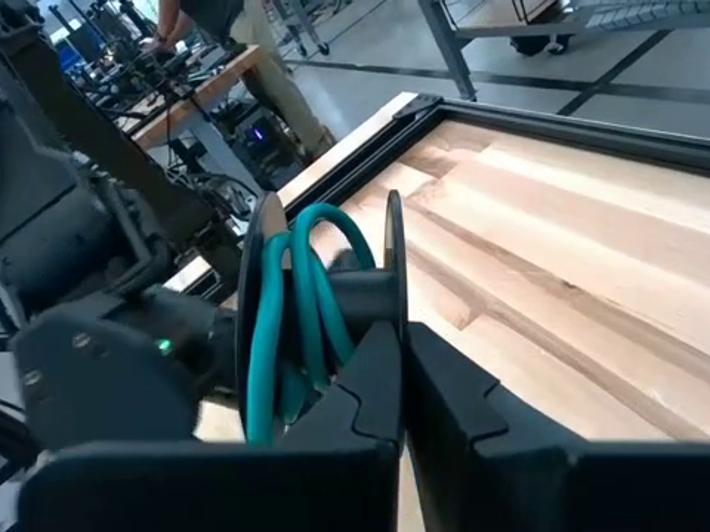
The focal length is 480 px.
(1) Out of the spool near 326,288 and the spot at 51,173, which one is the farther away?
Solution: Between the spool near 326,288 and the spot at 51,173, the greater distance from the camera belongs to the spot at 51,173.
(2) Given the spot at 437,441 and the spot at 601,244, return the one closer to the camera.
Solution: When the spot at 437,441 and the spot at 601,244 are compared by distance to the camera, the closer is the spot at 437,441.
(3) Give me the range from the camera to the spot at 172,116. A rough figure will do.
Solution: The distance between the lens and the spot at 172,116 is 74 in.
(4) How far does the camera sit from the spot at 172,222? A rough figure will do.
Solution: The distance from the camera to the spot at 172,222 comes out to 22 in.
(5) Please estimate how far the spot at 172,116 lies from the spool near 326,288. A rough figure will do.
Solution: The straight-line distance between the spot at 172,116 and the spool near 326,288 is 78 in.
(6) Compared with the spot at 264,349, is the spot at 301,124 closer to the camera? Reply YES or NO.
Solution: NO
